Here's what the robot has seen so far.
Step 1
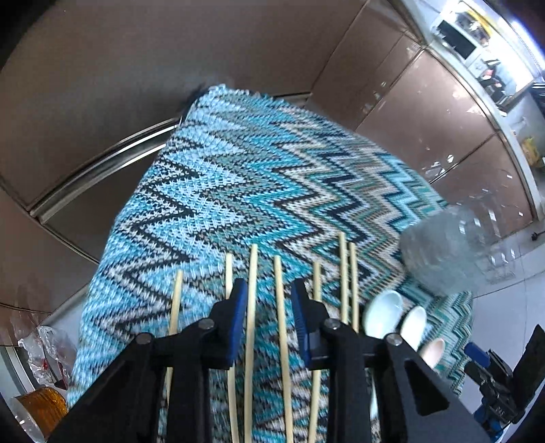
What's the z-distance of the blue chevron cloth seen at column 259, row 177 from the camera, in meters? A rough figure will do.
0.20
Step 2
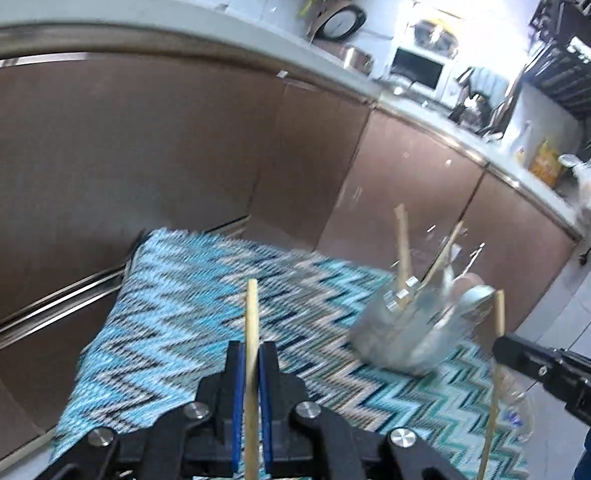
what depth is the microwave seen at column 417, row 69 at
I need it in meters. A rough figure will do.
1.32
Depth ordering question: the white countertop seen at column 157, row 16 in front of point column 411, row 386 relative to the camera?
yes
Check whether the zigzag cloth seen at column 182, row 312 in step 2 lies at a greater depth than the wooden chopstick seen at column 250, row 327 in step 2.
yes
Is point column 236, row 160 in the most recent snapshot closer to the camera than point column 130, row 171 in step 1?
no
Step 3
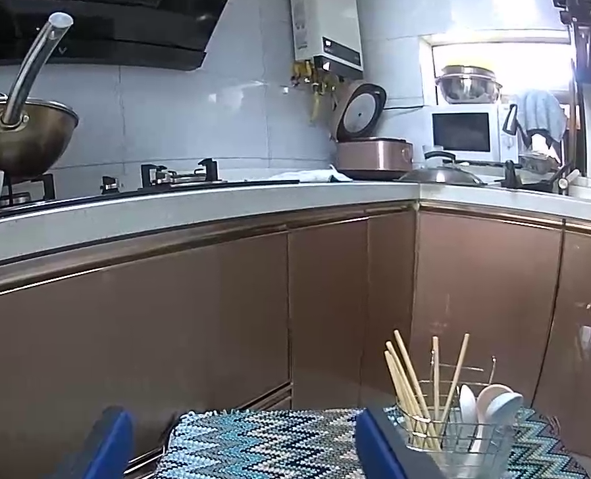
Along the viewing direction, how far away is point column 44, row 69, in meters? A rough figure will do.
0.84
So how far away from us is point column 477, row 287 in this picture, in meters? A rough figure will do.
1.09
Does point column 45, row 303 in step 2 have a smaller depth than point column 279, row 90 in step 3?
yes
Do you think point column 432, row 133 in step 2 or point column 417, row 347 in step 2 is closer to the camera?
point column 417, row 347 in step 2
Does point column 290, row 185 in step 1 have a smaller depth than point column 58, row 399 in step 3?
yes
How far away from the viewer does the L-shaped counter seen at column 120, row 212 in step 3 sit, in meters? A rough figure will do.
0.47
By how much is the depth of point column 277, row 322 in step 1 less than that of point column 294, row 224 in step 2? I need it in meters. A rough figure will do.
0.81
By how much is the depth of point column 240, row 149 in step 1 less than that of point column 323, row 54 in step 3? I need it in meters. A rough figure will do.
1.28
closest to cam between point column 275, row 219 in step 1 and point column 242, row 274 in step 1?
point column 242, row 274 in step 1
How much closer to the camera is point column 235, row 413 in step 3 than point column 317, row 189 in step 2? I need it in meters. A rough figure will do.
0.40
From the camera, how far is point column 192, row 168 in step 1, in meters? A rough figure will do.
0.18
